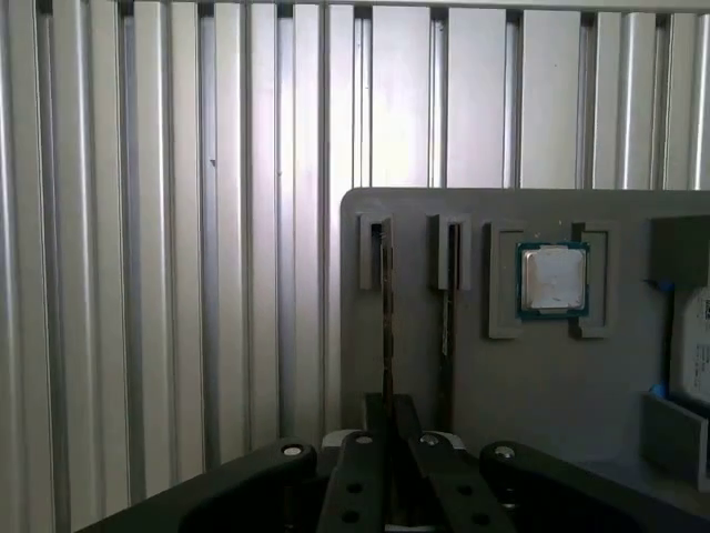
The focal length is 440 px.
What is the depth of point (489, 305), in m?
0.216
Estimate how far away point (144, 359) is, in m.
0.228
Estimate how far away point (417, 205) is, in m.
0.219
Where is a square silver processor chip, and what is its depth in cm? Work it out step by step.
Location: (553, 283)
Edge pixels: (553, 245), (553, 312)
Span in pixels = 312 - 245 = 67 px
True span ≈ 3.3 cm
Depth = focal length * true span / span in pixels = 440 * 3.3 / 67 = 21.7 cm
